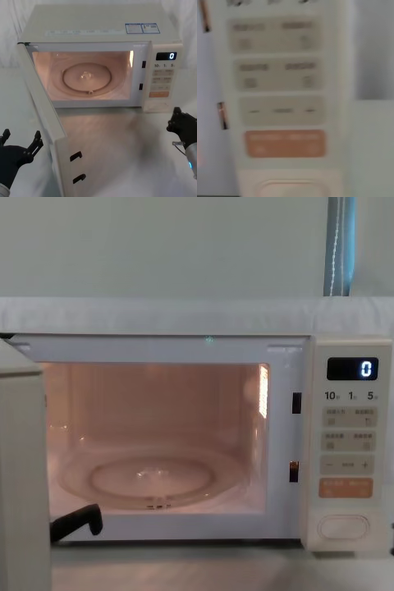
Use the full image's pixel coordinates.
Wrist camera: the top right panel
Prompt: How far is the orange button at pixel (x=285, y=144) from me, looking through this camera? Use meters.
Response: 0.235 m.

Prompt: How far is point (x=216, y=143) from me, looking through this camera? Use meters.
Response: 0.248 m.

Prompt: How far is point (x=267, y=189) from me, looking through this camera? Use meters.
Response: 0.255 m.

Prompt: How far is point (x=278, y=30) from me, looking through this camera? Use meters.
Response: 0.200 m.

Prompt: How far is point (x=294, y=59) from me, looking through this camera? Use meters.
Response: 0.207 m.

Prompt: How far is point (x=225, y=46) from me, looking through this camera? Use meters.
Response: 0.209 m.

